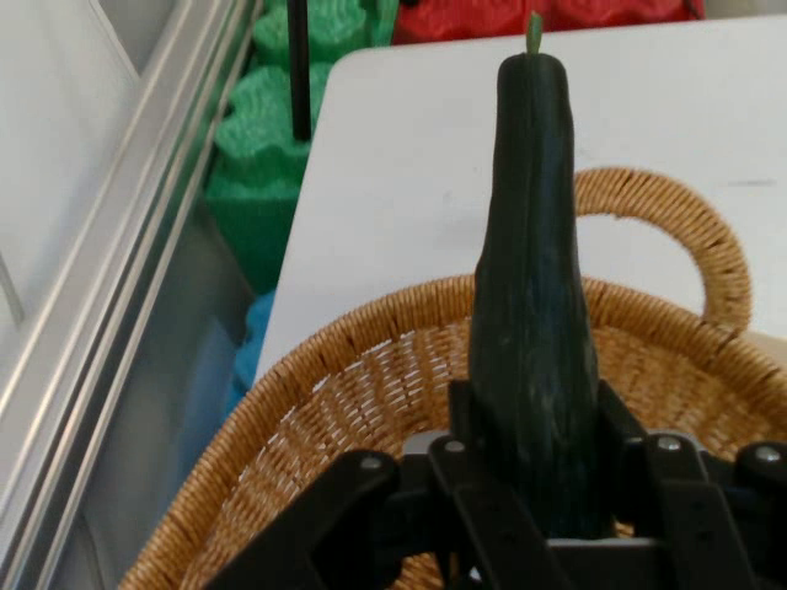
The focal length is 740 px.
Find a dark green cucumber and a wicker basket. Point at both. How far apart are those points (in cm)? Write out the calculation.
Dark green cucumber: pixel (534, 371), depth ≈ 16.0 cm
Wicker basket: pixel (364, 384), depth ≈ 35.3 cm
Gap across the image ≈ 5.1 cm
Depth gap = 35.3 − 16.0 = 19.3 cm
Total distance = √(gap across the image² + depth gap²) = √(5.1² + 19.3²) = 20.0 cm
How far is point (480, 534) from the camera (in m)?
0.105
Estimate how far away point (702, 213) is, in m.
0.288
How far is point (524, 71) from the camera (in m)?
0.194
